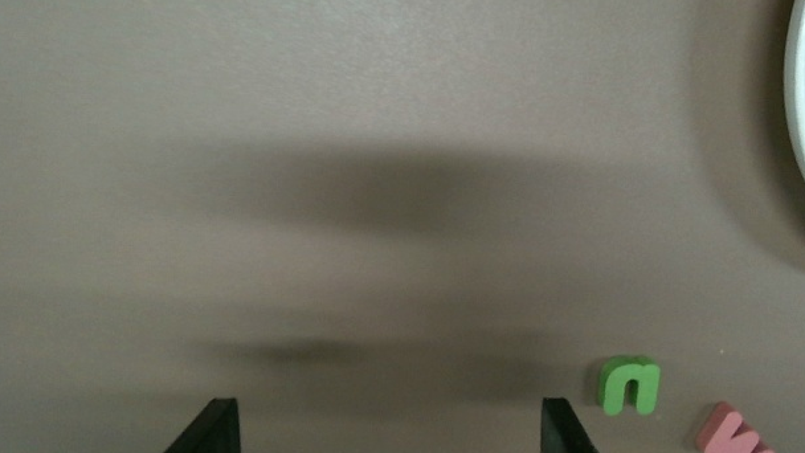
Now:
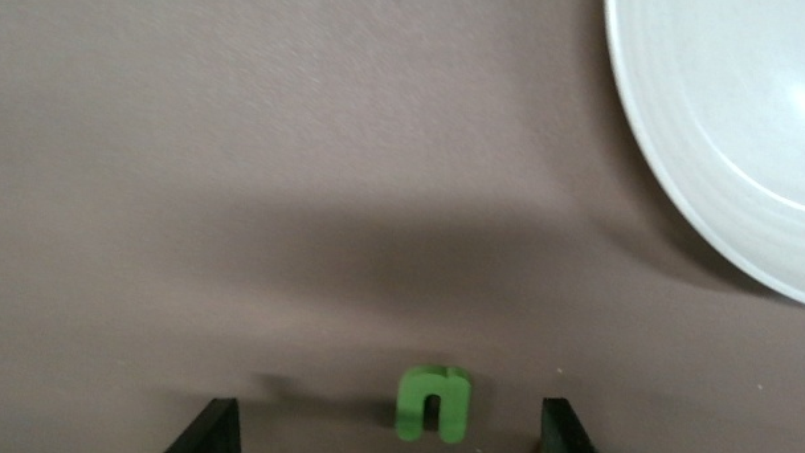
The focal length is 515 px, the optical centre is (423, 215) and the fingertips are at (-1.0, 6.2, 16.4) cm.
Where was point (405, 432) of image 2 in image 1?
[610, 408]
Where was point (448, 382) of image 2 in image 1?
[644, 369]
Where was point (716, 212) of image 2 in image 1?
out of view
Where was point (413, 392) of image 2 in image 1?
[619, 379]
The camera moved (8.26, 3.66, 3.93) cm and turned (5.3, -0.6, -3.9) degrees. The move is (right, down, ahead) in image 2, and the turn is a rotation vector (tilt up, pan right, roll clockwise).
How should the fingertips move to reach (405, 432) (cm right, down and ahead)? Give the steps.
Same point in image 1: (610, 408)
Lens distortion: small
With the camera's turn undone = (610, 408) rotated by (-5.3, 0.6, 3.9) degrees = (608, 479)
Disparity in x = 608 - 405 = 203 px
Pixels from centre = 608 - 423 = 185 px
Depth = (focal length × move right - pixels from centre × move ahead) / disparity = (515 × 8.26 - 185 × 3.93) / 203 = (4253.9 - 727.05) / 203 = 3526.85 / 203 = 17.4 cm
Right of the camera = (x - centre x) × depth / focal length = (405 - 423) × 17.4 / 515 = -0.6 cm
Down from the camera = (y - centre y) × depth / focal length = (432 - 215) × 17.4 / 515 = 7.3 cm
Offset = (right, down, depth) - fingertips = (-0.6, 7.3, 17.4) - (-1.0, 6.2, 16.4) = (0.4, 1.1, 1.0) cm
If I closed now, would that point be between the fingertips? maybe
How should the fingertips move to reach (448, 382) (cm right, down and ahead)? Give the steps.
Same point in image 1: (644, 369)
Lens distortion: small
With the camera's turn undone = (644, 369) rotated by (-5.3, 0.6, 3.9) degrees = (645, 439)
Disparity in x = 645 - 448 = 197 px
Pixels from centre = 645 - 423 = 222 px
Depth = (focal length × move right - pixels from centre × move ahead) / disparity = (515 × 8.26 - 222 × 3.93) / 197 = (4253.9 - 872.46) / 197 = 3381.44 / 197 = 17.2 cm
Right of the camera = (x - centre x) × depth / focal length = (448 - 423) × 17.2 / 515 = 0.8 cm
Down from the camera = (y - centre y) × depth / focal length = (382 - 215) × 17.2 / 515 = 5.6 cm
Offset = (right, down, depth) - fingertips = (0.8, 5.6, 17.2) - (-1.0, 6.2, 16.4) = (1.8, -0.6, 0.8) cm
If I closed now, would that point be between the fingertips? maybe
